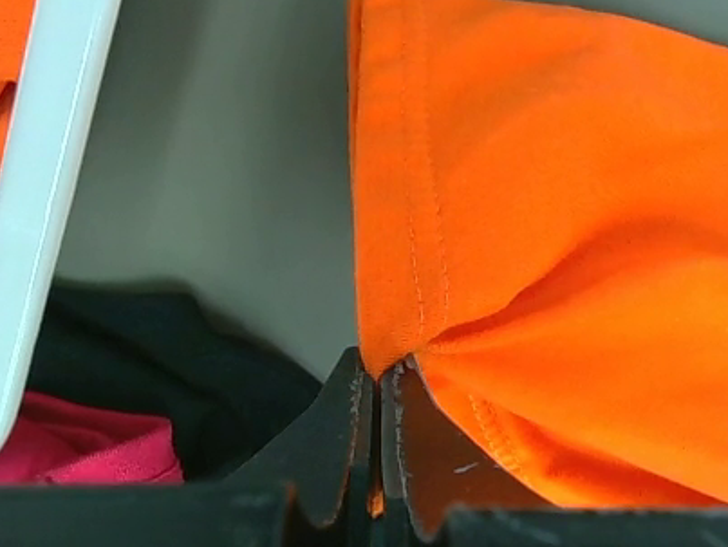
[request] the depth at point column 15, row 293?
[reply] ~13.5 cm
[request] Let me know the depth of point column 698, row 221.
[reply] ~20.7 cm
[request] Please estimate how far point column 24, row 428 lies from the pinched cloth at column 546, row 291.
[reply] ~17.0 cm
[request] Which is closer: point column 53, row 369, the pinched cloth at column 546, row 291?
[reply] the pinched cloth at column 546, row 291
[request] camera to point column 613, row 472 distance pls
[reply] ~22.2 cm
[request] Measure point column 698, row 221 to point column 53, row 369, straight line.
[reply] ~21.1 cm
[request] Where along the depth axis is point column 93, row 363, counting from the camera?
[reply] ~23.8 cm
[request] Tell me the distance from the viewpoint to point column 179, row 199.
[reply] ~23.7 cm
